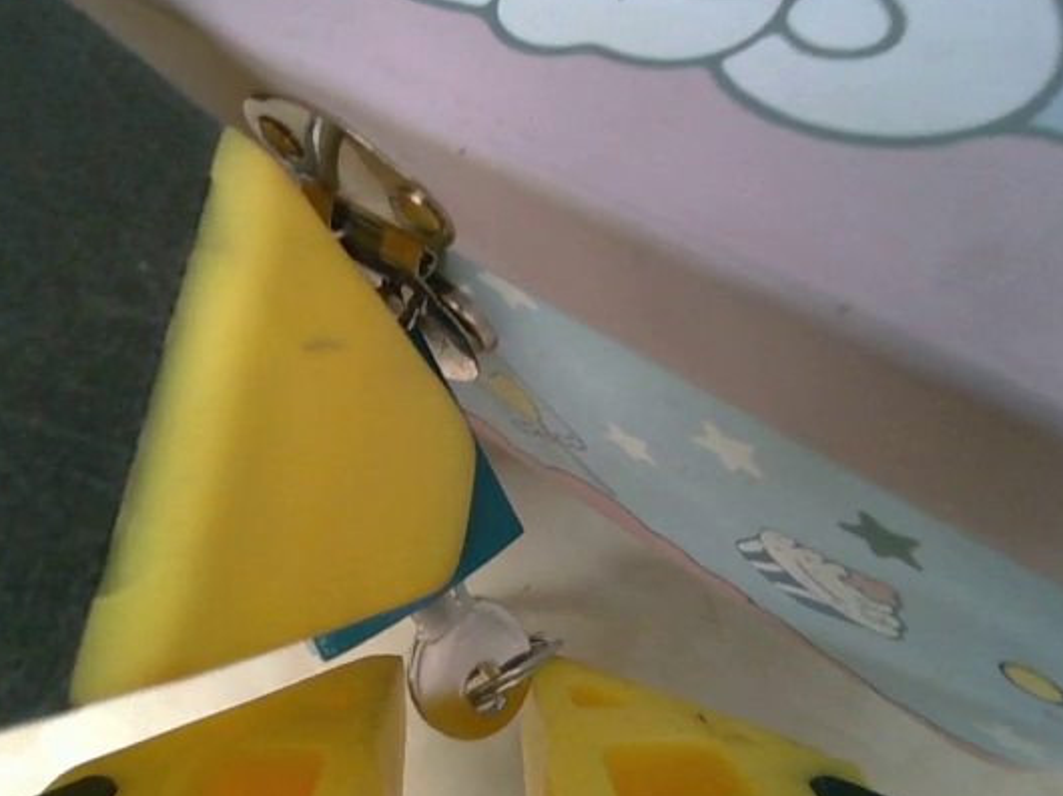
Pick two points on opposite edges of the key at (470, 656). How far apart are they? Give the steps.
Real size ≈ 1.7 cm
Edges: (429, 724), (501, 606)
Apparent size = √((501 - 429)² + (724 - 606)²) = 138 px
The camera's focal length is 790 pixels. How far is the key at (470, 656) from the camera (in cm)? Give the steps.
Depth = focal length × real size / apparent size = 790 × 1.7 / 138 = 9.7 cm
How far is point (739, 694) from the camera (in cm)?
12.6
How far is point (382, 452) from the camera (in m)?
0.061
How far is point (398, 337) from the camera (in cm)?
6.2
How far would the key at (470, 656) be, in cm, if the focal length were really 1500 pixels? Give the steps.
Depth = focal length × real size / apparent size = 1500 × 1.7 / 138 = 18.5 cm
